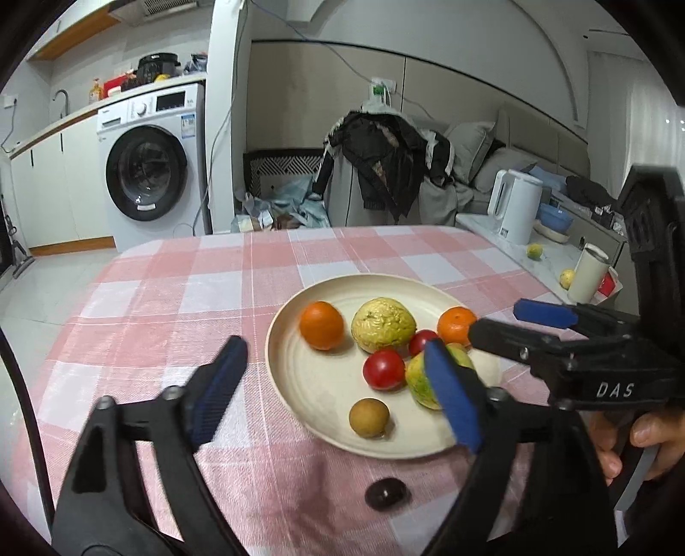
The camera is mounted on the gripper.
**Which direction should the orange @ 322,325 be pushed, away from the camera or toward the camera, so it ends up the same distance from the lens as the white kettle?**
away from the camera

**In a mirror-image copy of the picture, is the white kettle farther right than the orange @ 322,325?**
no

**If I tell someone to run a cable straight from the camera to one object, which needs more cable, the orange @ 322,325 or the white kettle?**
the white kettle

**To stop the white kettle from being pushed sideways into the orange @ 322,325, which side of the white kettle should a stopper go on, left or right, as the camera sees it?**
left

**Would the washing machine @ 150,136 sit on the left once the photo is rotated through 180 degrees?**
no

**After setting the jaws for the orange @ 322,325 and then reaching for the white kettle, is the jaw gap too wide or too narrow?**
too narrow

